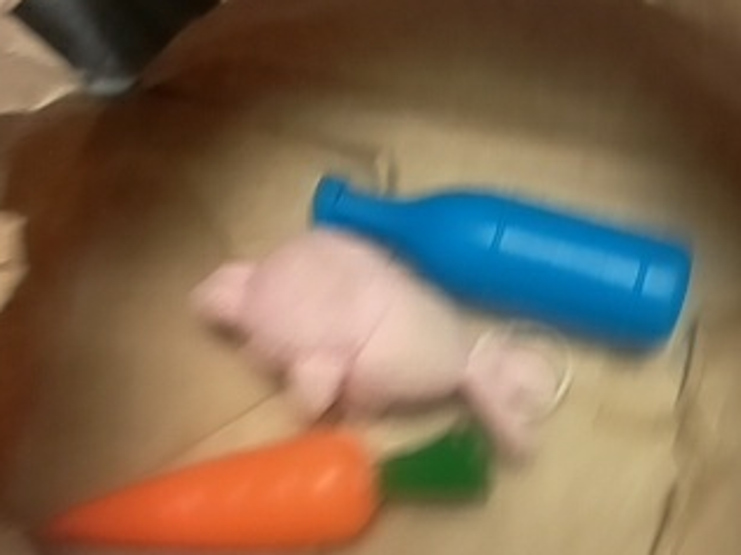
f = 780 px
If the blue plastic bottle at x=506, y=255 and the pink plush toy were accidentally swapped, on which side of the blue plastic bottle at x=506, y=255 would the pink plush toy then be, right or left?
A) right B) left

A

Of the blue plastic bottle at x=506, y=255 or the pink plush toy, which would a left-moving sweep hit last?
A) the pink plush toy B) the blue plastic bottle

A

